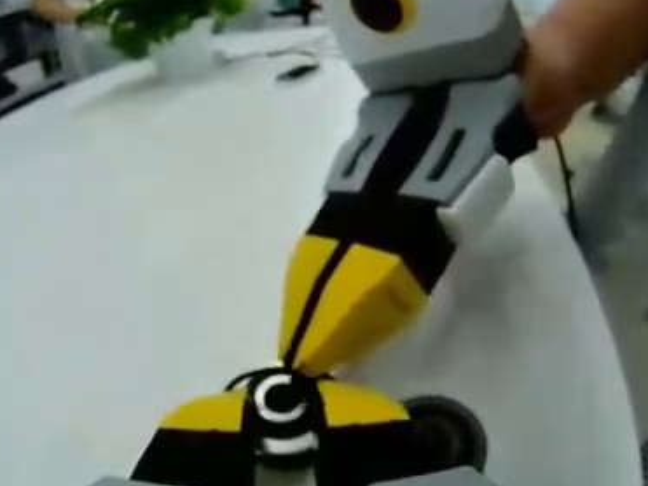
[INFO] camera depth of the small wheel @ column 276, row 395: 4.9 inches
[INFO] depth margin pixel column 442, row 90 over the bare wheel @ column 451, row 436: 1.4 inches
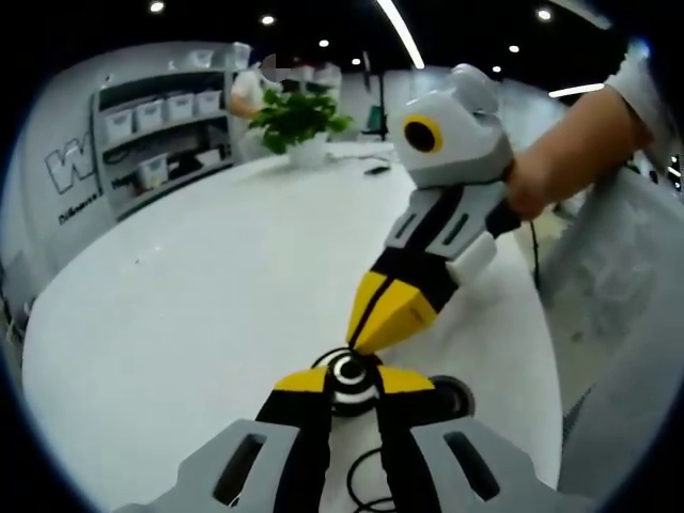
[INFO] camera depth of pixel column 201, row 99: 54.5 inches
